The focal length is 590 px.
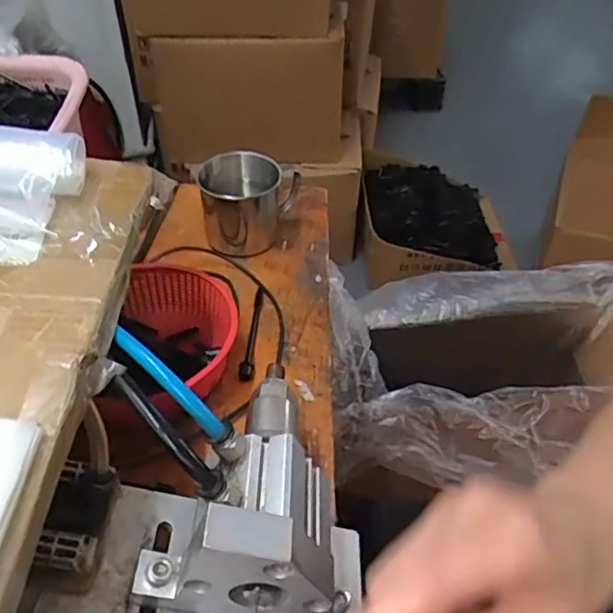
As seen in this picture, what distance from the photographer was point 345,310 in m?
0.872

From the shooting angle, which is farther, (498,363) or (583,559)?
(498,363)

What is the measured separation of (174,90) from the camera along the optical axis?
4.837ft

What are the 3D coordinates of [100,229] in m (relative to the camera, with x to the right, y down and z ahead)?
(-0.112, -0.042, 0.320)

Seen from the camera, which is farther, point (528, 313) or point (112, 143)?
point (112, 143)

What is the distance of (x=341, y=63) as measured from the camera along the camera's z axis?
130.5cm

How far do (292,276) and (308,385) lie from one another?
0.398 feet

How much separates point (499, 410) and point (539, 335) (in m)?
0.269

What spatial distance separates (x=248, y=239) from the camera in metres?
0.534

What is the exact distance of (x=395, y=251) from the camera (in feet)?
5.090

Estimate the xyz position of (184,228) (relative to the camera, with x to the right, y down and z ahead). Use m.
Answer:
(-0.116, -0.075, 0.562)

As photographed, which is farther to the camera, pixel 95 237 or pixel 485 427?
pixel 485 427

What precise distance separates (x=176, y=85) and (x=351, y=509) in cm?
119.2

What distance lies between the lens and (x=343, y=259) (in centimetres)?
170.6

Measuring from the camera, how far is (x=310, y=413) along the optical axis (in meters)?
0.413

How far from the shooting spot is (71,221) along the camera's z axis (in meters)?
0.327

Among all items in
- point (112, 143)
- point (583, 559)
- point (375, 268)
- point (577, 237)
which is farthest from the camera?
point (112, 143)

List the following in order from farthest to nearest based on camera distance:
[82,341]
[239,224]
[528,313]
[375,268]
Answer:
[375,268] > [528,313] > [239,224] > [82,341]

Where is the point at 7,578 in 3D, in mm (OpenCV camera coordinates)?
(-97, 88, 192)

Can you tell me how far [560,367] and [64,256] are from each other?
0.900 meters

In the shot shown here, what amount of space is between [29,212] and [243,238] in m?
0.238

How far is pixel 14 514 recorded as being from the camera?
0.202 metres

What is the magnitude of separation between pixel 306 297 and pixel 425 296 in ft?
1.623
